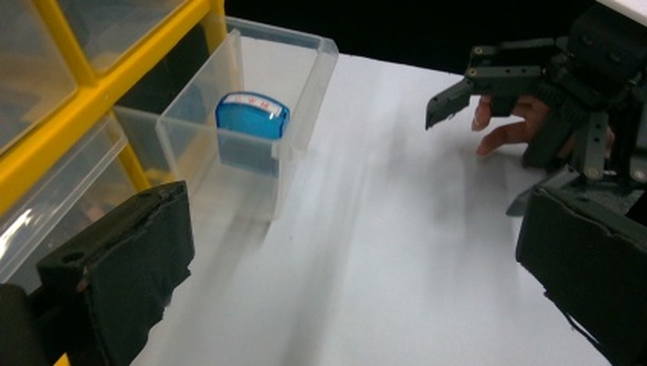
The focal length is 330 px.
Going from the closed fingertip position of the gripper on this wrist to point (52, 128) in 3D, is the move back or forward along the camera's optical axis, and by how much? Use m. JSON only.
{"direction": "forward", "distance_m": 0.027}

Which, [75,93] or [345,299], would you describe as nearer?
[75,93]

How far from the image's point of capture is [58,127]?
0.142 metres

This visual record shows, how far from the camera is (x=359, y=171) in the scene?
30.2 centimetres

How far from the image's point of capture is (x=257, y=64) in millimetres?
266

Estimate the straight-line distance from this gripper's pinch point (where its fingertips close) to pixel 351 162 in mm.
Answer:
198

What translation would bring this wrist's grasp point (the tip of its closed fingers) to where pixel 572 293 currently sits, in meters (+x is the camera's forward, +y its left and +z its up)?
(-0.039, -0.047, -0.018)

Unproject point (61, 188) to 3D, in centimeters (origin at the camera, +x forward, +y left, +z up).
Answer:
(14.5, 11.6, -0.2)

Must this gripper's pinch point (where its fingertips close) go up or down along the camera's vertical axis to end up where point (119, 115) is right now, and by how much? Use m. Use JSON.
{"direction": "up", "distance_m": 0.043}

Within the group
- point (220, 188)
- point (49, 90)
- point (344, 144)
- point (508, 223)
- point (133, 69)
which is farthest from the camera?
point (344, 144)

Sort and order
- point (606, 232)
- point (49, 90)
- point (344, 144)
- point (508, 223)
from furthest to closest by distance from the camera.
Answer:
point (344, 144) → point (508, 223) → point (49, 90) → point (606, 232)

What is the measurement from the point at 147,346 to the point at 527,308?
0.831ft

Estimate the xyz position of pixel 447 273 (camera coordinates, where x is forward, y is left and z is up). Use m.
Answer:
(0.245, -0.092, -0.067)

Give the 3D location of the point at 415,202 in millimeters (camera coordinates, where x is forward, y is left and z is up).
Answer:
(285, -79, -16)

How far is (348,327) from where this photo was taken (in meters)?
0.216

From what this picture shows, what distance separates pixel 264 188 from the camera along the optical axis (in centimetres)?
20.5

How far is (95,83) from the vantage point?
0.517 feet

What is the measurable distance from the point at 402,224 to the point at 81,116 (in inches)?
8.70

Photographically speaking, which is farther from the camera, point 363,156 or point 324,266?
point 363,156

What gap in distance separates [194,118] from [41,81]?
8.2 cm

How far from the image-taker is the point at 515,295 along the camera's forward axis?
0.786ft

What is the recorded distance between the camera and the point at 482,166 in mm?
318

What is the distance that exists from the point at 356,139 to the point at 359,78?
0.106 m

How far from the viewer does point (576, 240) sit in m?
0.073

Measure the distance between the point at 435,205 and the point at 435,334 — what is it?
108mm

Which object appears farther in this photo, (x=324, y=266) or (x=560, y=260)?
(x=324, y=266)

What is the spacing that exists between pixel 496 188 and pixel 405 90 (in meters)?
0.155
